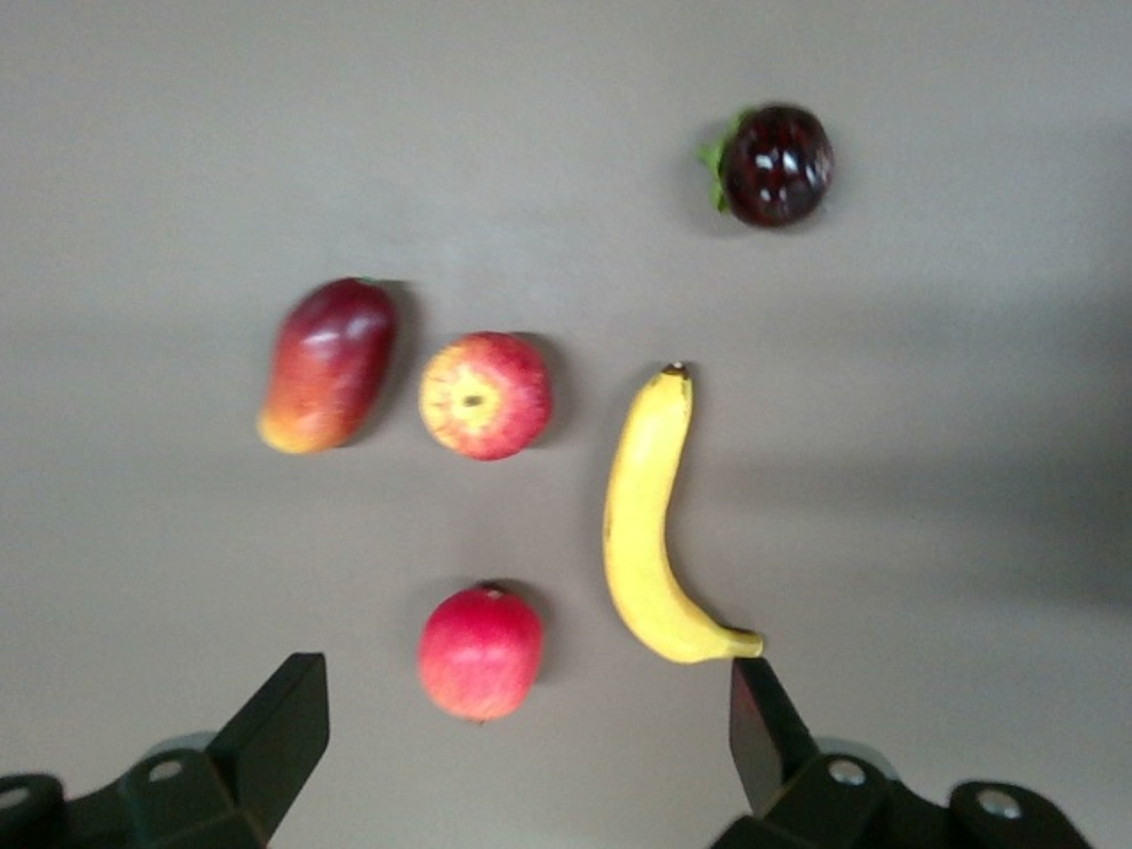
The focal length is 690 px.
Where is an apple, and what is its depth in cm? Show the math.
Position in the image: (485, 388)
Endpoints: (420, 395), (550, 395)
Apparent size = 550 - 420 = 130 px
Actual size ≈ 7.2 cm
Distance from the camera = focal length · actual size / apparent size = 690 · 7.2 / 130 = 38.2 cm
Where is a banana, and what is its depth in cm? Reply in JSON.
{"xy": [662, 618], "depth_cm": 41.1}
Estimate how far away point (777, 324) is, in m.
0.401
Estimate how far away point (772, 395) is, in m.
0.410
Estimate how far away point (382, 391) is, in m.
0.450
